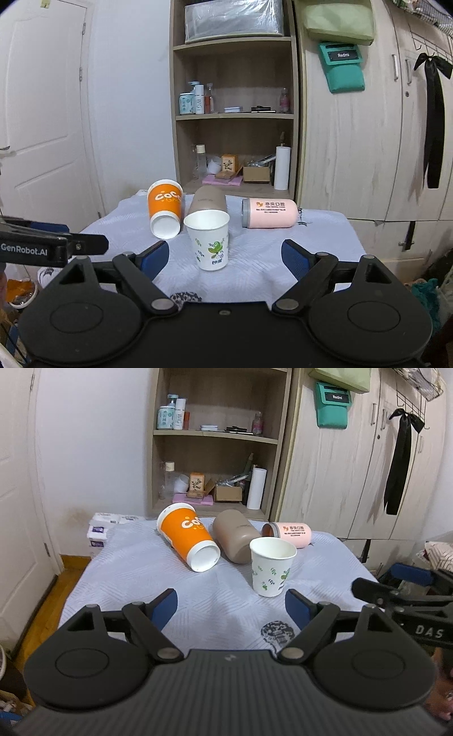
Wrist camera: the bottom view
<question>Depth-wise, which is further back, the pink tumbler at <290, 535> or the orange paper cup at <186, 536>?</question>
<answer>The pink tumbler is the farther one.</answer>
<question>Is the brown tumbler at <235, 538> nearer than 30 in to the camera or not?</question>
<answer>yes</answer>
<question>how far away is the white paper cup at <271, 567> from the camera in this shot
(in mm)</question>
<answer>298 mm.</answer>
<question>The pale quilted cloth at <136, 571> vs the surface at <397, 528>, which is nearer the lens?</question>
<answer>Should be the pale quilted cloth at <136, 571>.</answer>
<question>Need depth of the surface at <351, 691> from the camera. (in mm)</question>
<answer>39 mm or so.</answer>
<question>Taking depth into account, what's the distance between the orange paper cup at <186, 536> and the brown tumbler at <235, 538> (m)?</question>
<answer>Around 0.084 m.</answer>
